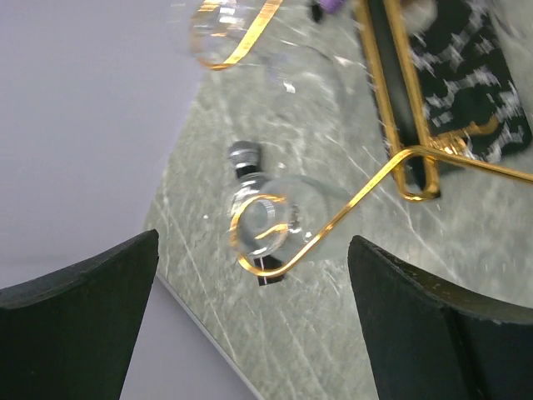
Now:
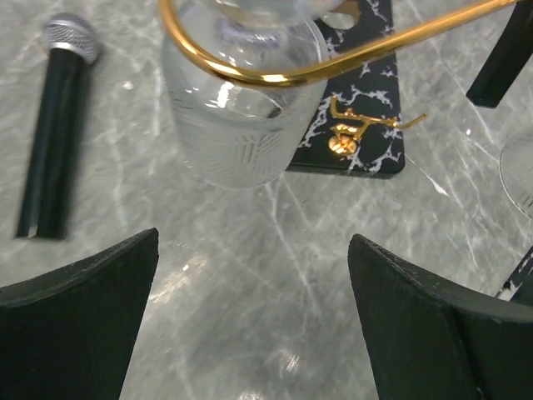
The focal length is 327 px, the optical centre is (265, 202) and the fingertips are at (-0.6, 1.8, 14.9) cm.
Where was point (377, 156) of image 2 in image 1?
[493, 142]
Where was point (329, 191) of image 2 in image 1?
[456, 189]
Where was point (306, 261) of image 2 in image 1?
[451, 258]
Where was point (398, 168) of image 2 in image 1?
[525, 144]
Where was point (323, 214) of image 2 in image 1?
[456, 213]
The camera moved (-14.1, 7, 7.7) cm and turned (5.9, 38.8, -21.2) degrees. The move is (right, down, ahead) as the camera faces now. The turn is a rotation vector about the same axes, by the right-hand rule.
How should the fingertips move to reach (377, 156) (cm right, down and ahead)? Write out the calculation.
Match in image 1: (493, 142)
Lens distortion: small
With the camera's turn undone = (493, 142) rotated by (-5.9, -38.8, 21.2) degrees = (245, 218)
Shift in x = 245 - 377 = -132 px
Pixels from centre = 245 - 265 = -20 px
Depth = (focal length · move right - pixels from centre · move ahead) / shift = (327 · (-14.1) - (-20) · 7.7) / (-132) = (-4610.7 - (-154)) / (-132) = -4456.7 / (-132) = 33.8 cm
Right of the camera = (x - centre x) · depth / focal length = (377 - 265) · 33.8 / 327 = 11.6 cm
Down from the camera = (y - centre y) · depth / focal length = (156 - 202) · 33.8 / 327 = -4.8 cm
From the fingertips = (right, down, depth) - fingertips = (11.6, -4.8, 33.8) - (-0.6, 1.8, 14.9) = (12.2, -6.6, 18.9) cm
Between the fingers? no
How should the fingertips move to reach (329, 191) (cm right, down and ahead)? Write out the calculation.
Match in image 1: (456, 189)
Lens distortion: small
With the camera's turn undone = (456, 189) rotated by (-5.9, -38.8, 21.2) degrees = (208, 246)
Shift in x = 208 - 329 = -121 px
Pixels from centre = 208 - 265 = -57 px
Depth = (focal length · move right - pixels from centre · move ahead) / shift = (327 · (-14.1) - (-57) · 7.7) / (-121) = (-4610.7 - (-438.9)) / (-121) = -4171.8 / (-121) = 34.5 cm
Right of the camera = (x - centre x) · depth / focal length = (329 - 265) · 34.5 / 327 = 6.8 cm
Down from the camera = (y - centre y) · depth / focal length = (191 - 202) · 34.5 / 327 = -1.2 cm
From the fingertips = (right, down, depth) - fingertips = (6.8, -1.2, 34.5) - (-0.6, 1.8, 14.9) = (7.4, -3.0, 19.6) cm
Between the fingers? no
